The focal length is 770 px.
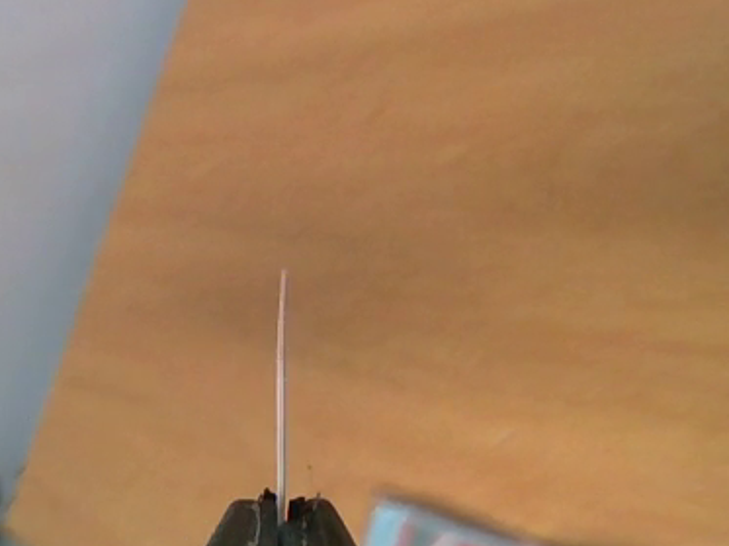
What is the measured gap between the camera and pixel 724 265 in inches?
12.72

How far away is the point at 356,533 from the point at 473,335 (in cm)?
11.8

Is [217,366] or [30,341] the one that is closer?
[217,366]

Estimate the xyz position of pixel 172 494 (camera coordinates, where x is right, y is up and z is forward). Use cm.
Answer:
(-12.9, -14.9, 50.7)

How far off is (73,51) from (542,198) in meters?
0.53

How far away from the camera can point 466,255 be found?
0.41 meters

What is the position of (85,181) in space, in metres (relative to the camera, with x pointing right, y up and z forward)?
(-0.281, 0.092, 0.745)

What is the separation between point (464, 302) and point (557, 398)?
0.07m

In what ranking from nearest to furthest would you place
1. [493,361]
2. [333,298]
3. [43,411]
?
[493,361], [333,298], [43,411]

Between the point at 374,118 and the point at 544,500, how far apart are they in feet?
0.84

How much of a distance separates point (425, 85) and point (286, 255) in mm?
139

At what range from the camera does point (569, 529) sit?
0.33 metres

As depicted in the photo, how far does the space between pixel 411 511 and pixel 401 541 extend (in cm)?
1.4

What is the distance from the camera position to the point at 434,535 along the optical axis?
35.1 cm

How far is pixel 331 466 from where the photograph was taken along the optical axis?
42.4cm

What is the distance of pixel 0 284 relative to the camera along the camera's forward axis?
0.70 meters

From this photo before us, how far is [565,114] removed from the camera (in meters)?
0.40

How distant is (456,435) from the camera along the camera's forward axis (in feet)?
1.24

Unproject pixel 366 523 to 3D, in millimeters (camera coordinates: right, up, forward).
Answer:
(0, -128, 396)

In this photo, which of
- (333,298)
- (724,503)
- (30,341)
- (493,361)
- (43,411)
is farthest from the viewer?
(30,341)

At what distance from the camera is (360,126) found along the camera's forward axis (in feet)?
1.64

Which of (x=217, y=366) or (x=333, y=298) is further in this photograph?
(x=217, y=366)

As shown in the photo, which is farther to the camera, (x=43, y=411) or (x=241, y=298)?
(x=43, y=411)
